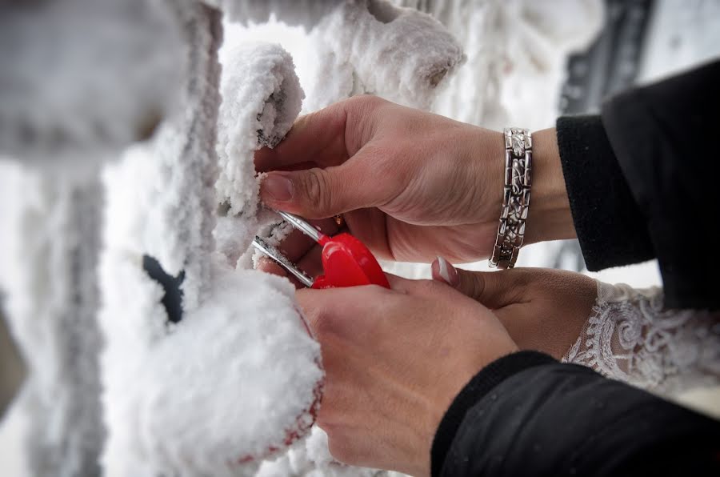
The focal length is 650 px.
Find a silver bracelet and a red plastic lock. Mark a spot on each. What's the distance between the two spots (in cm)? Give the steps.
Silver bracelet: at (514, 198), depth ≈ 30.9 cm
Red plastic lock: at (348, 264), depth ≈ 26.5 cm
Difference across the image ≈ 8.4 cm
Depth difference = 30.9 − 26.5 = 4.4 cm
Distance = √(difference across the image² + depth difference²) = √(8.4² + 4.4²) = 9.5 cm
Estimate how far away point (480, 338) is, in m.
0.240
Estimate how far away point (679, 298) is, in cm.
23.1
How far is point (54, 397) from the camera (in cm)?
16.3
